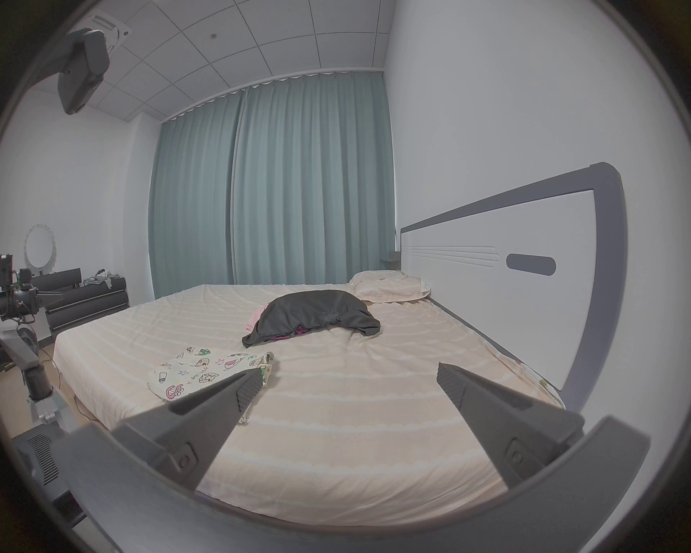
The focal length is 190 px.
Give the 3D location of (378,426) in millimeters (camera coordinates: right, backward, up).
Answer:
(60, -273, -263)

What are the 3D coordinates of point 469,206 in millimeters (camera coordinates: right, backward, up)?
(445, -564, 253)

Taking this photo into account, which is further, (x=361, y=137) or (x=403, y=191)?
(x=361, y=137)

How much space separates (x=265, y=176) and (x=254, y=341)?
1.796 meters

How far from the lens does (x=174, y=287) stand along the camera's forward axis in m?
1.884

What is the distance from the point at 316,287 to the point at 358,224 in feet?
2.670

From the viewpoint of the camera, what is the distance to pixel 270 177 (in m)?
1.728

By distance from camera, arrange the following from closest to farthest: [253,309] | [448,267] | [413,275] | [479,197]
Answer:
[479,197], [448,267], [253,309], [413,275]

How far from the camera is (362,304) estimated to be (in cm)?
81.1

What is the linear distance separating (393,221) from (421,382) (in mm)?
1672

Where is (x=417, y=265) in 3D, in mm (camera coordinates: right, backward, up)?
(463, -1139, 74)

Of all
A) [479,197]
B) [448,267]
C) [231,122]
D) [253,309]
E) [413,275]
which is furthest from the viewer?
[231,122]

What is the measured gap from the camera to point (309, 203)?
1761mm

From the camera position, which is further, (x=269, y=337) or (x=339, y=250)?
(x=339, y=250)

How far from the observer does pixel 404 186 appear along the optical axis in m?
1.408

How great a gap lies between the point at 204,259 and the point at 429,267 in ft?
7.424

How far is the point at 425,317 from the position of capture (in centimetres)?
76.4

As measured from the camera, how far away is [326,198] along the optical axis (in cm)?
175.3

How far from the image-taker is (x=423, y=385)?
36.7cm

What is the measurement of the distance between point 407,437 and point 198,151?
302.9 cm

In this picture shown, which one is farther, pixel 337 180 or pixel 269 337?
pixel 337 180

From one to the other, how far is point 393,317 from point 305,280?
4.091 feet

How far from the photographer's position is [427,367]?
1.416ft
